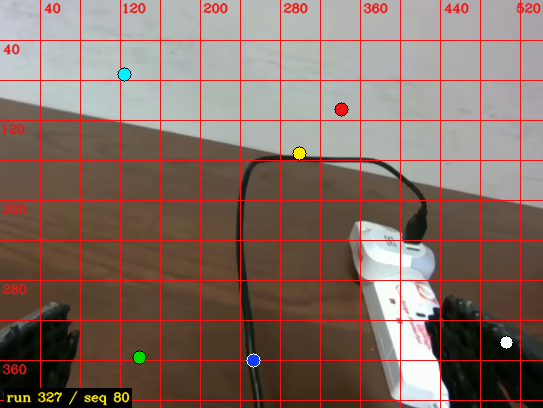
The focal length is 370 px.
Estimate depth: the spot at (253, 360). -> Maybe 27.3 centimeters.
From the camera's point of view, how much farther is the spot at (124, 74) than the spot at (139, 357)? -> Around 31.0 centimeters deeper.
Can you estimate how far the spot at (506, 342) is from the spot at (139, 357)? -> Roughly 24.5 centimeters in a straight line.
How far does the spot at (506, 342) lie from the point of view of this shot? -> Close to 7.5 centimeters.
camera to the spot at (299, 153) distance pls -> Maybe 62.7 centimeters.
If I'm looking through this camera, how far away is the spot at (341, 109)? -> 58.9 centimeters or so.
